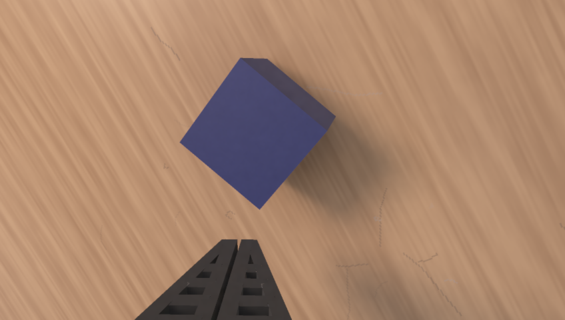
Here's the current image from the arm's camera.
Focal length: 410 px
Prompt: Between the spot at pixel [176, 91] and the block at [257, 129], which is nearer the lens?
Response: The block at [257, 129]

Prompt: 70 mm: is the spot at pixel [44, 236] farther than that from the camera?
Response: Yes

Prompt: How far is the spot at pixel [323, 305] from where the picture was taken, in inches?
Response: 5.9 in

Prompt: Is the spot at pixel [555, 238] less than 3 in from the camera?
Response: No

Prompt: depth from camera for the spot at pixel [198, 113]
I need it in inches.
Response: 5.6 in

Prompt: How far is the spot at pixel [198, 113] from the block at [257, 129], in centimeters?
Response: 4.1 cm

